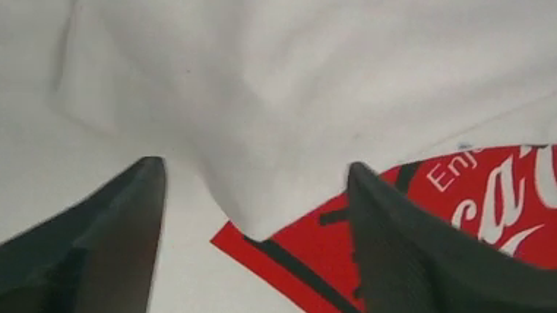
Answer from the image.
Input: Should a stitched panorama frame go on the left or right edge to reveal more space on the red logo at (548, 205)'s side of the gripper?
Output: right
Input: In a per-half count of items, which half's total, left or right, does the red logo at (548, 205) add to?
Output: right
